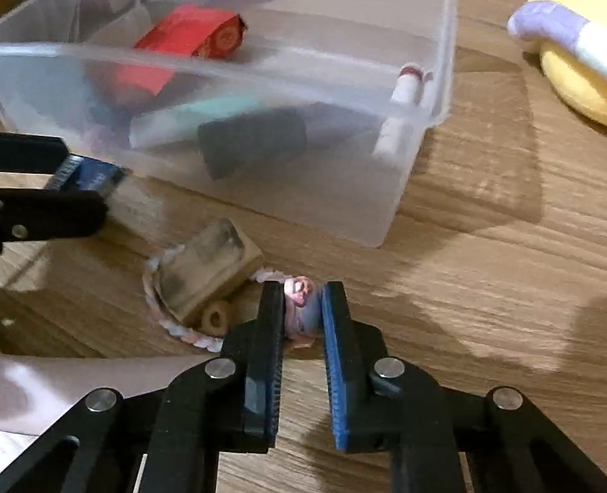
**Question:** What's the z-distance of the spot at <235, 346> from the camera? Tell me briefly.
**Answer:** Maybe 9.1 cm.

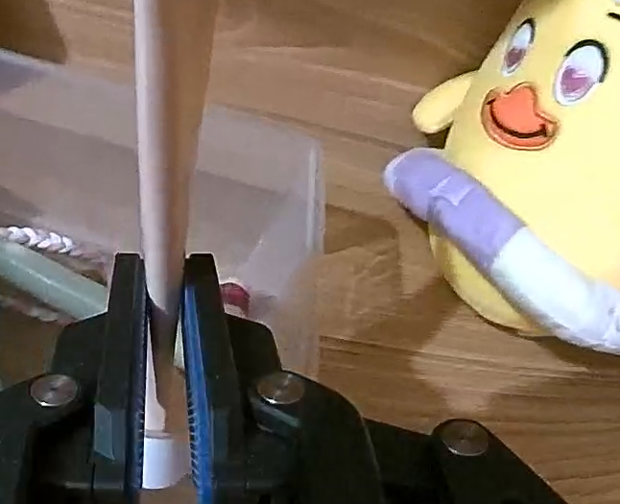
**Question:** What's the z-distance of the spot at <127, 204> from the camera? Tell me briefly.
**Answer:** Maybe 24.8 cm.

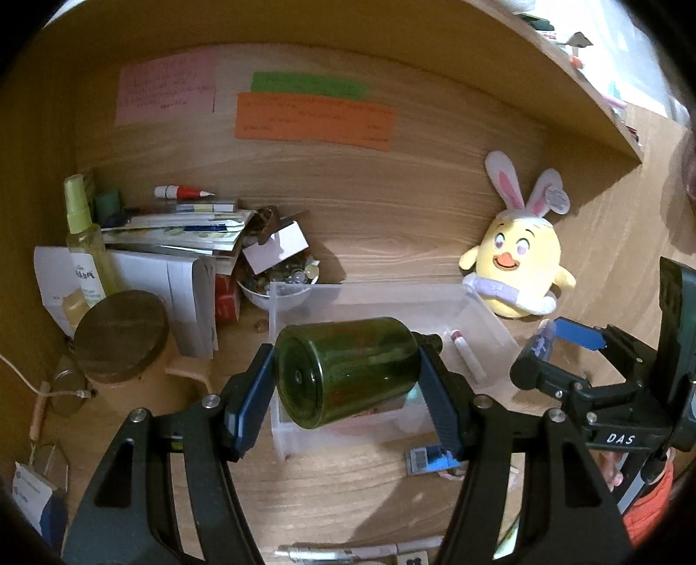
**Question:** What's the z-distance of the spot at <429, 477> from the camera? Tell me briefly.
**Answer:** Maybe 19.0 cm.

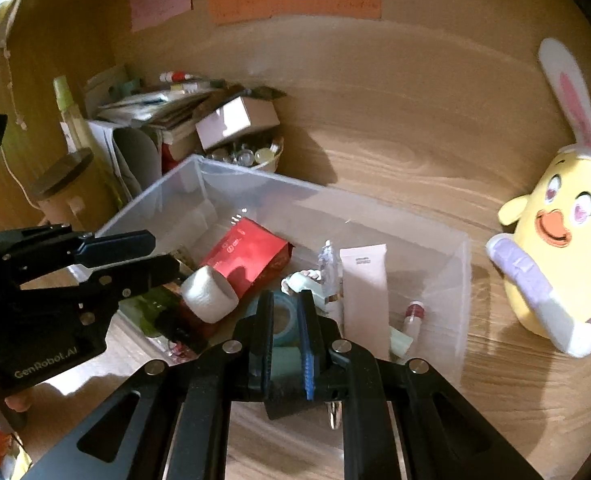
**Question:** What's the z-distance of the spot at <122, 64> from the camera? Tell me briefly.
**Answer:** Maybe 29.0 cm.

